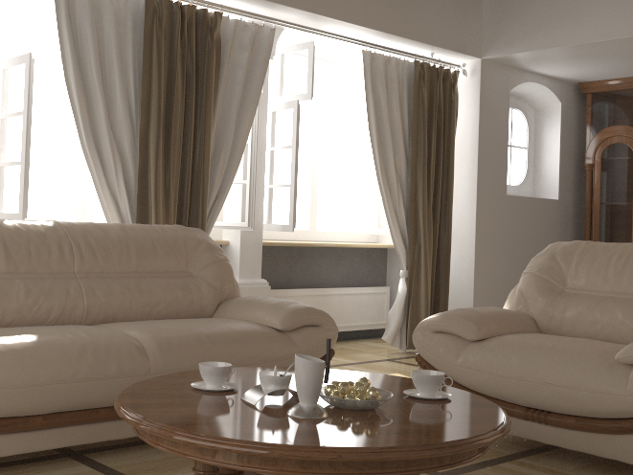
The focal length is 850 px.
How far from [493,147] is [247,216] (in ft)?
7.74

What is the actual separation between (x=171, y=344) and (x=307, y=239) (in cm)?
360

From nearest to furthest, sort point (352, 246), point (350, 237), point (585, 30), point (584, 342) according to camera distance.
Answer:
1. point (584, 342)
2. point (585, 30)
3. point (352, 246)
4. point (350, 237)

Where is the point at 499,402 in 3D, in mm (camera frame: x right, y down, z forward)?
(762, 689, 3632)

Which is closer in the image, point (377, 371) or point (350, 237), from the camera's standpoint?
point (377, 371)

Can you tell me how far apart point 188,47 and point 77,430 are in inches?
102

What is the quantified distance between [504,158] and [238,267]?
2538 mm

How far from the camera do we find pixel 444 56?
21.9 feet

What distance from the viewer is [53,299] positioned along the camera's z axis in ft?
11.5

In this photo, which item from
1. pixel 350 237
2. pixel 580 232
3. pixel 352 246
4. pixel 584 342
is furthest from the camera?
pixel 580 232

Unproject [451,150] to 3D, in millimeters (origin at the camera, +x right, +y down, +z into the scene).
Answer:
(1045, -675, 6647)

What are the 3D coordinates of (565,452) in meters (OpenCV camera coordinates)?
(1.05, 0.91, 3.70)

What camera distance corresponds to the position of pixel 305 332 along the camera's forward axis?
3.85 m

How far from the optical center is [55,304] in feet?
11.5

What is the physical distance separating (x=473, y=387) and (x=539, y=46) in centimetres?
353

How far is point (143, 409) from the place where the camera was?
2.32 metres

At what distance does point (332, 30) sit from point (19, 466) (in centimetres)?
385

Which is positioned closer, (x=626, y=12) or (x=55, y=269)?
(x=55, y=269)

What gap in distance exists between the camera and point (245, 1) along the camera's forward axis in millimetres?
5206

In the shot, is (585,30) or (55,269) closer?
(55,269)

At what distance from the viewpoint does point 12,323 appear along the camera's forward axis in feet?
11.2

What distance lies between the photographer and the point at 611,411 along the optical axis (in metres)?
3.26

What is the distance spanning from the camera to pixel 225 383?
8.96 feet
